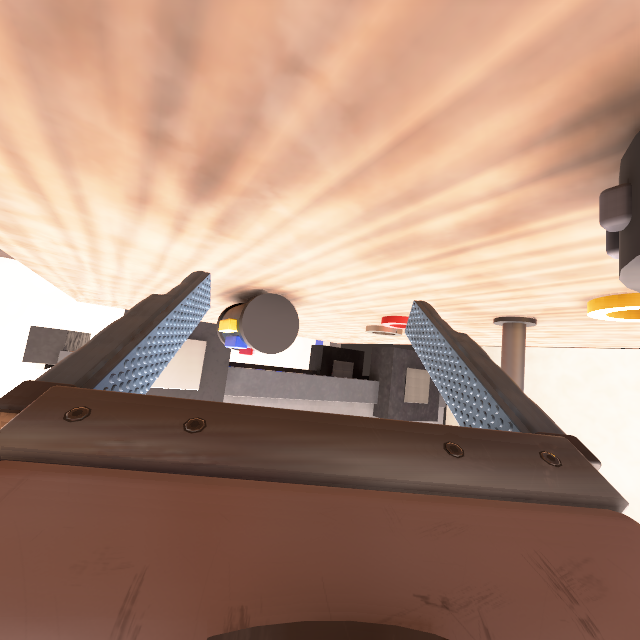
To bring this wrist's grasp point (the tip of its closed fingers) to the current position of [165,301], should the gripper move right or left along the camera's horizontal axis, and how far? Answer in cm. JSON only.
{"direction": "left", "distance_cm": 6.6}

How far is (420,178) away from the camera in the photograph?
0.130 metres

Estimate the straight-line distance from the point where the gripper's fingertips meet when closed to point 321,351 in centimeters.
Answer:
313.2

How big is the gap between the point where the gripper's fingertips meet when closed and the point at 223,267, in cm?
13.8

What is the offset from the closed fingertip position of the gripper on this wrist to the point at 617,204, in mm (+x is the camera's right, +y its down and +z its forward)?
(90, -22, -117)

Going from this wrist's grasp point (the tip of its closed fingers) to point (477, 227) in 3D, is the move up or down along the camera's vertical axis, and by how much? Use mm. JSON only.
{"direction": "up", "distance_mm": 37}

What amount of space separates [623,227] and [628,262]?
0.038 ft

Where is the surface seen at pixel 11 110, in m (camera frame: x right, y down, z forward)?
(-0.114, -0.078, 0.119)

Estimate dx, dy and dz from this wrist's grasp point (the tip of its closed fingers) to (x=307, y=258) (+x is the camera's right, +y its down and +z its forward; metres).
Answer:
(-0.005, -0.037, 0.042)

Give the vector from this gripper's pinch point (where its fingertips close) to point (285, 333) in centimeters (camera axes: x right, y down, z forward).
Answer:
(-3.8, 2.7, 18.9)

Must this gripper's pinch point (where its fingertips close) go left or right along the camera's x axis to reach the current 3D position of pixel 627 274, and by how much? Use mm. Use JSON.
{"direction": "right", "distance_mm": 98}

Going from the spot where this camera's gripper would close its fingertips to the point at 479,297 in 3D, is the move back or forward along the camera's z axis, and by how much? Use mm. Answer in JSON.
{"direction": "forward", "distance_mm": 96}

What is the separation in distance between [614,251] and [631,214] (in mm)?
28

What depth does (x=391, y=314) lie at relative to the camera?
452mm

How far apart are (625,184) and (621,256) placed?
20 mm

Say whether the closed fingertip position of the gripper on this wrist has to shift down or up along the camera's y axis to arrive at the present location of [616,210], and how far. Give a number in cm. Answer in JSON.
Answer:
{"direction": "up", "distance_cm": 2.1}

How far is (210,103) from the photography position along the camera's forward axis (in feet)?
0.341

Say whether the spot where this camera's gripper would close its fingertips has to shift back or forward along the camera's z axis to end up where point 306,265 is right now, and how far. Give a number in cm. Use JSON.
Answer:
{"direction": "forward", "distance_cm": 6.0}

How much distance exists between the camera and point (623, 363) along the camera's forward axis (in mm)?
5554

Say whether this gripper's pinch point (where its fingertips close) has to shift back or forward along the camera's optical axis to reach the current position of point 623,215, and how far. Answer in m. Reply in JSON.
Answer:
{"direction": "back", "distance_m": 0.118}
